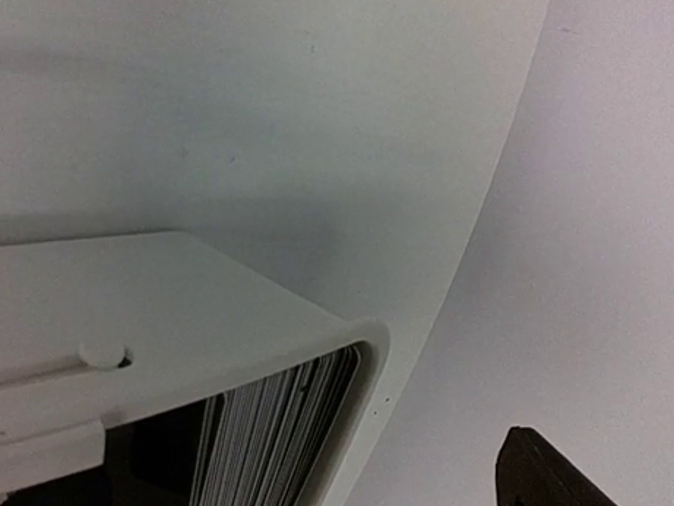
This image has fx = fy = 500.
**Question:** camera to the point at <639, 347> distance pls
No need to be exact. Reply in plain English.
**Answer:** The point at <639, 347> sits about 26 centimetres away.

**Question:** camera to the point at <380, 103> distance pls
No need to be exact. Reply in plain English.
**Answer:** The point at <380, 103> sits about 17 centimetres away.

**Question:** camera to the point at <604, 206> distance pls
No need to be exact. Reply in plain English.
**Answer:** The point at <604, 206> sits about 27 centimetres away.

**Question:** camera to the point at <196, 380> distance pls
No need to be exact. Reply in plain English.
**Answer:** The point at <196, 380> sits about 7 centimetres away.

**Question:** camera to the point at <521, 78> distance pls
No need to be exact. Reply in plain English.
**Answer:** The point at <521, 78> sits about 26 centimetres away.

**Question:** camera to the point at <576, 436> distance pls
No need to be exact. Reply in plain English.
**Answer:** The point at <576, 436> sits about 29 centimetres away.

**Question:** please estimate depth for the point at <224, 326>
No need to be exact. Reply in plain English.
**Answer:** It's roughly 9 centimetres from the lens.

